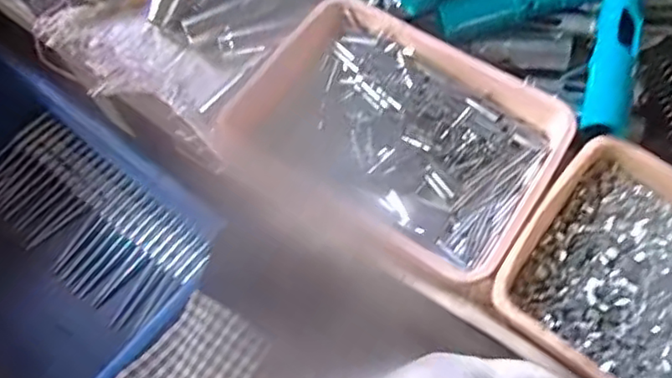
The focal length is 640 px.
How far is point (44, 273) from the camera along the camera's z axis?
77.2 centimetres

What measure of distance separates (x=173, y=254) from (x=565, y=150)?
51.4 cm

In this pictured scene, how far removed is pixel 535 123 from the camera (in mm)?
418

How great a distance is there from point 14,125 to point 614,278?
28.50 inches

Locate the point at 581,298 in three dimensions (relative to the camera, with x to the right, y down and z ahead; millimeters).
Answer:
(145, 65, 364)

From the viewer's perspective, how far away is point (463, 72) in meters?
0.428

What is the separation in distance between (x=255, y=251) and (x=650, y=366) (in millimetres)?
303

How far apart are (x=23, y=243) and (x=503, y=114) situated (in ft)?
2.004

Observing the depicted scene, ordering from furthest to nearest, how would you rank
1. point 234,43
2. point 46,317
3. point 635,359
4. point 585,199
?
point 46,317, point 234,43, point 585,199, point 635,359

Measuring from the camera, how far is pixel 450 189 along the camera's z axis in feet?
1.361

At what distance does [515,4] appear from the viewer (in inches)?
16.79

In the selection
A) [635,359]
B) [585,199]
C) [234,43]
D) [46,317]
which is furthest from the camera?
[46,317]

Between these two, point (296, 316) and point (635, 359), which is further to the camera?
point (296, 316)

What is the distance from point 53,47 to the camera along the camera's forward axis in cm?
50.6

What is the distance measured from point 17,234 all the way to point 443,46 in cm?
59.3

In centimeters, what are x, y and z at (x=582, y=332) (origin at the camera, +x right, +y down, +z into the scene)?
(14.3, 8.3, 35.8)

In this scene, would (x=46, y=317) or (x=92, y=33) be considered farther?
(x=46, y=317)

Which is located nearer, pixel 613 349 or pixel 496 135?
pixel 613 349

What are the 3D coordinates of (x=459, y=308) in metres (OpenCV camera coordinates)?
(0.075, 0.072, 0.380)

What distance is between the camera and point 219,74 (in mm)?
475

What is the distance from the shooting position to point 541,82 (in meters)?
0.439

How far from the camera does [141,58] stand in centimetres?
49.1

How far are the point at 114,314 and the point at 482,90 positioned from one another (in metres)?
0.509
